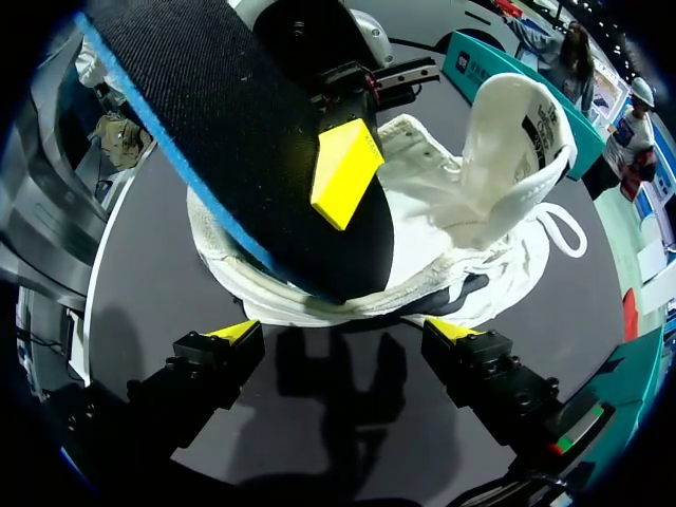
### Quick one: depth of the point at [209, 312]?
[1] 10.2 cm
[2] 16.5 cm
[2] 16.5 cm

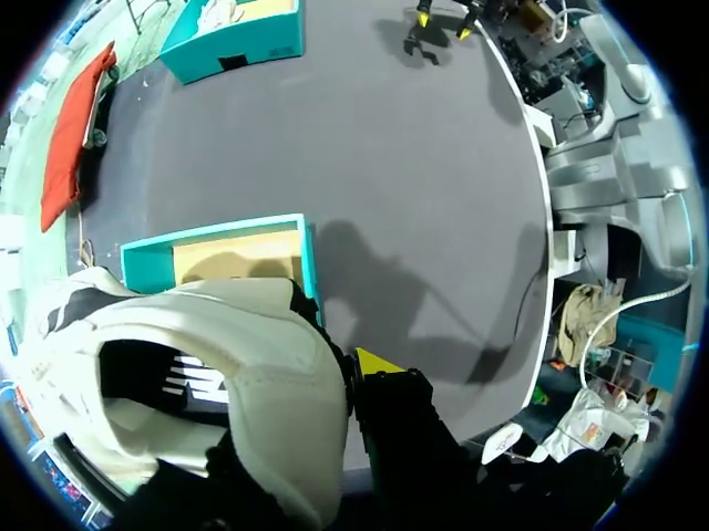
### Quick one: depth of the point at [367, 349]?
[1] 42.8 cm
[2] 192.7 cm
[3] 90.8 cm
[1] 42.8 cm

